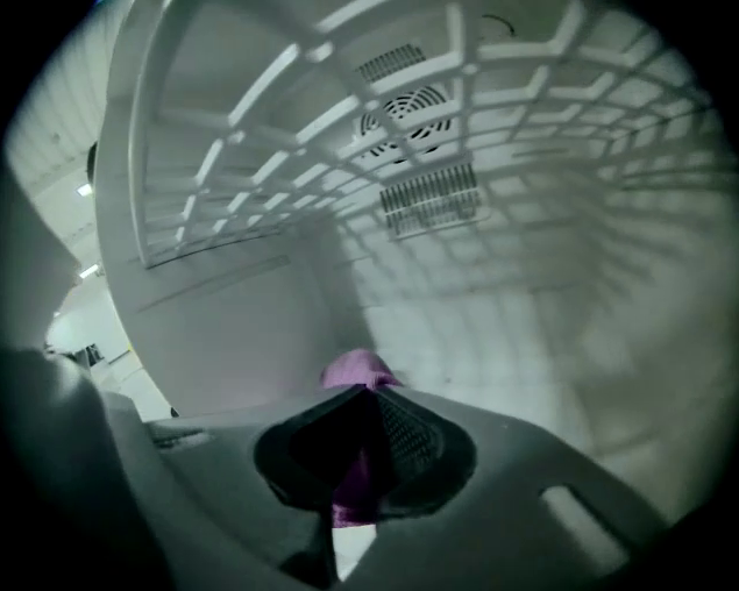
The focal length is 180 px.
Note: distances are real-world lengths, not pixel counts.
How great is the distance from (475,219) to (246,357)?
0.26m

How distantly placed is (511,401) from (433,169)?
27.9cm

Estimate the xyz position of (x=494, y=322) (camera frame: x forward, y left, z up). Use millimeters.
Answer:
(156, -128, -28)

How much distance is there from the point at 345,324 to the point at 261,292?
117 mm

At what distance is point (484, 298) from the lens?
6.03 inches

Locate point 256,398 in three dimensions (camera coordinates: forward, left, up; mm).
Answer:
(151, 120, -109)

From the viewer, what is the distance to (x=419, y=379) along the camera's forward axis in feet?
0.72

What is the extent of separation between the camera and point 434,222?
149 mm

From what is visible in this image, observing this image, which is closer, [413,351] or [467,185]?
[467,185]

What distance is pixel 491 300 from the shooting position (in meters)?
0.15

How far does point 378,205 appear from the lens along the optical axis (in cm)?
16.4

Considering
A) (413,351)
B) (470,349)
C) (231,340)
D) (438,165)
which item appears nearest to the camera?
(438,165)

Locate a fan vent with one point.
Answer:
[405,107]

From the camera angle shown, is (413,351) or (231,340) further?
(413,351)

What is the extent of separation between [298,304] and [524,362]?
0.28 meters

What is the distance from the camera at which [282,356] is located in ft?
0.61

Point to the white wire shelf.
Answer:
[346, 102]

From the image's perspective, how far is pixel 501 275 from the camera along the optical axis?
0.455 feet

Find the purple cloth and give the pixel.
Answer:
(356, 374)

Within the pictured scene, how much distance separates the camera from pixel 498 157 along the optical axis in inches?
3.94
